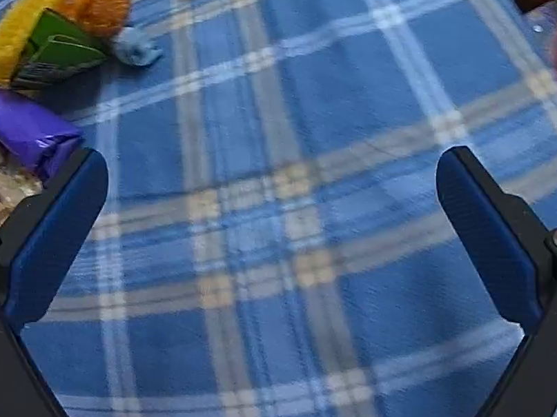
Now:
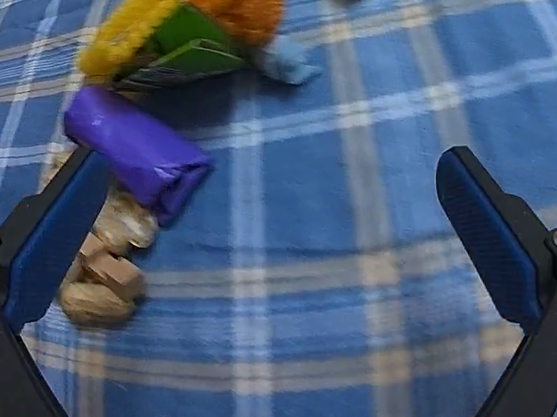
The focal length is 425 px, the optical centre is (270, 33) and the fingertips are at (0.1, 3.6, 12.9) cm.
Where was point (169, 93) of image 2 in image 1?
[54, 87]
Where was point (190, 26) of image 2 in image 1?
[51, 27]
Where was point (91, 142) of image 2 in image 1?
out of view
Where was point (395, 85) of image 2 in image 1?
[222, 55]
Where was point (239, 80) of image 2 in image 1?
[104, 70]
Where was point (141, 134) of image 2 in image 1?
[28, 117]
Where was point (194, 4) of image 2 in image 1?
[56, 10]
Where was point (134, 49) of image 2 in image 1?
[18, 51]
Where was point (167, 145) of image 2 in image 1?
[48, 124]
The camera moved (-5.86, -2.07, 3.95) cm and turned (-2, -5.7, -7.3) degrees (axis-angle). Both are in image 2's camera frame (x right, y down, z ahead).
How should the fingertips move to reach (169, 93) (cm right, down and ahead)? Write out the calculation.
In image 1: (54, 87)
Lens distortion: too large to triangulate
Depth: about 20.7 cm
Right of the camera = (x - centre x) * depth / focal length = (169 - 270) * 20.7 / 425 = -4.9 cm
Down from the camera = (y - centre y) * depth / focal length = (93 - 33) * 20.7 / 425 = 2.9 cm
From the fingertips = (right, down, depth) - fingertips = (-4.9, 2.9, 20.7) - (0.1, 3.6, 12.9) = (-5.0, -0.7, 7.8) cm
Between the fingers? no
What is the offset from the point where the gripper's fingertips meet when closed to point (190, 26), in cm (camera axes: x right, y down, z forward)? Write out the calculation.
In image 1: (51, 27)
Lens distortion: too large to triangulate
Depth: about 16.9 cm
Right of the camera = (x - centre x) * depth / focal length = (190 - 270) * 16.9 / 425 = -3.2 cm
Down from the camera = (y - centre y) * depth / focal length = (26 - 33) * 16.9 / 425 = -0.3 cm
From the fingertips = (right, down, depth) - fingertips = (-3.2, -0.3, 16.9) - (0.1, 3.6, 12.9) = (-3.3, -3.9, 4.0) cm
Between the fingers? no
